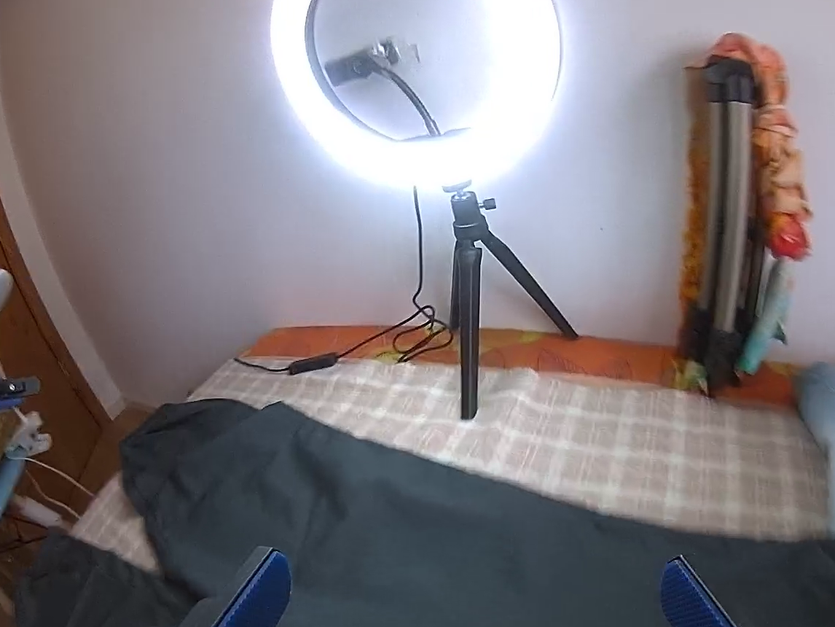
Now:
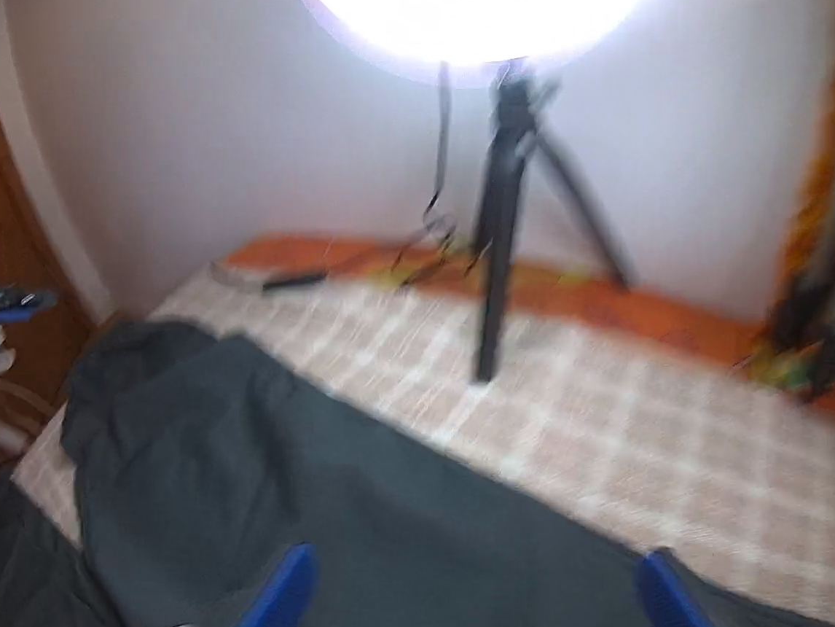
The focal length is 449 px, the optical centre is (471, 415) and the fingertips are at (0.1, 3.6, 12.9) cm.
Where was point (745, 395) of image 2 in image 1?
[666, 397]
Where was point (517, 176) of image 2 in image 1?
[477, 266]
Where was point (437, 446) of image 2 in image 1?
[442, 461]
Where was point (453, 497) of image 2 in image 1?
[457, 488]
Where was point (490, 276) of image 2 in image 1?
[465, 341]
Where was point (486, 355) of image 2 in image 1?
[469, 396]
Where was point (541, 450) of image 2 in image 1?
[514, 455]
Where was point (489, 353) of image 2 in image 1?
[471, 395]
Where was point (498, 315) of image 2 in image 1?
[475, 368]
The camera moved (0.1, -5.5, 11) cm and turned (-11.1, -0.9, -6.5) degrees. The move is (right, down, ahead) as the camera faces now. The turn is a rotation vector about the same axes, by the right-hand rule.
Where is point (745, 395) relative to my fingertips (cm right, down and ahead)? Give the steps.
Match in image 1: (666, 397)
Lens distortion: too large to triangulate
Depth by eye ≈ 27.1 cm
Right of the camera ≈ 19.1 cm
Down from the camera ≈ -1.4 cm
Offset = (right, down, depth) - fingertips = (19.1, -1.4, 27.1) - (0.1, 3.6, 12.9) = (19.0, -5.0, 14.2) cm
Would the fingertips close on that exact spot? no
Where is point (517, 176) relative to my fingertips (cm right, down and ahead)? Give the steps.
Match in image 1: (477, 266)
Lens distortion: too large to triangulate
Depth by eye ≈ 25.8 cm
Right of the camera ≈ 3.0 cm
Down from the camera ≈ -15.3 cm
Offset = (right, down, depth) - fingertips = (3.0, -15.3, 25.8) - (0.1, 3.6, 12.9) = (2.9, -18.9, 12.9) cm
Would the fingertips close on that exact spot? no
